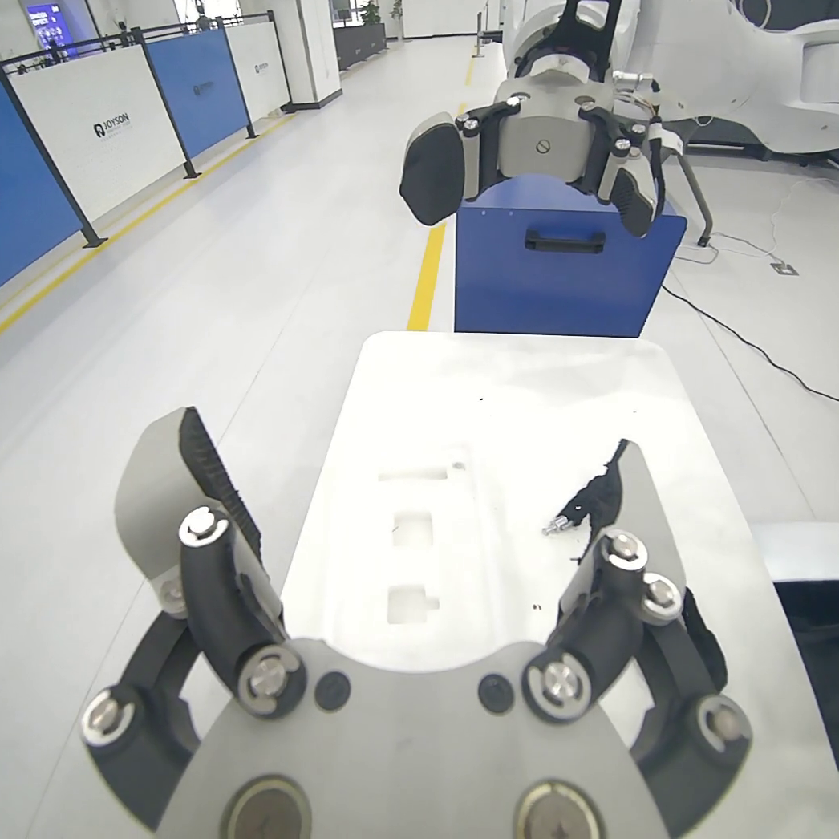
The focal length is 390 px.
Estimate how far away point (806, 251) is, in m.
2.152
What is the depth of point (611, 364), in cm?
71.5
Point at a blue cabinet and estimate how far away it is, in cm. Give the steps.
Position in the image: (559, 297)
Opposite edges: (455, 253), (672, 260)
Size in the image = sqrt((672 - 455)^2 + (260 - 253)^2) = 217 px
True size: about 40.6 cm
Distance = focal length * true size / size in the image = 390 * 40.6 / 217 = 73.0 cm
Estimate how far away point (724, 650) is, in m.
0.396
